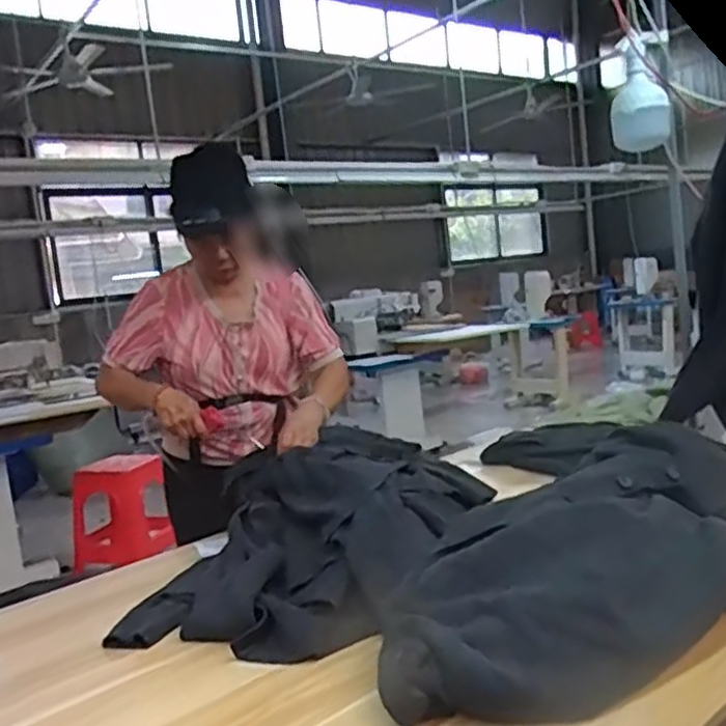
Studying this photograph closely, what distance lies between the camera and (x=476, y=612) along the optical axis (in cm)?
85.6

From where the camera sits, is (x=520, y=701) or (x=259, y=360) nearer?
(x=520, y=701)

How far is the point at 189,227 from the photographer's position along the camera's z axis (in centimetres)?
138.0

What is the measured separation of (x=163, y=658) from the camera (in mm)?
980

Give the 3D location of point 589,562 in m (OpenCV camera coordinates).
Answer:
(0.285, 0.251, 0.917)

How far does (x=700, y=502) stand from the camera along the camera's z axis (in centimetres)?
116.1

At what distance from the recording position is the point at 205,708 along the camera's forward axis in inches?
33.50

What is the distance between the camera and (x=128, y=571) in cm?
129.1

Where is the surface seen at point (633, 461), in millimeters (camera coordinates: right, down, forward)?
(435, 158, 1176)

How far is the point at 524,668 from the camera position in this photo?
2.640 ft

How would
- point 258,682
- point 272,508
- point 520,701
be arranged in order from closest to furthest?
point 520,701, point 258,682, point 272,508

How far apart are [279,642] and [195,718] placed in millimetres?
152

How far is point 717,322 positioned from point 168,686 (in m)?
1.175

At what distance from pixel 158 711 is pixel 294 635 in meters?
0.191

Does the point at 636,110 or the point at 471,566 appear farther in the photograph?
the point at 636,110

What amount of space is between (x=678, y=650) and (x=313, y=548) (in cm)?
49.1

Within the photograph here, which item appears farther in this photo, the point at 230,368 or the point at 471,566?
the point at 230,368

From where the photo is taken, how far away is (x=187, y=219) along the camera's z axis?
1366mm

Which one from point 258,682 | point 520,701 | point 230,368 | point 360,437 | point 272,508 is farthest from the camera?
point 230,368

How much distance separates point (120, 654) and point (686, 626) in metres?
0.727

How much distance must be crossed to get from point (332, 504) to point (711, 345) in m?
0.846

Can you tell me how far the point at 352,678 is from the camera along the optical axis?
87.8 centimetres

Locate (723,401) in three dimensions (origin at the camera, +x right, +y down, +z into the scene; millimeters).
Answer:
(722, 78, 1462)
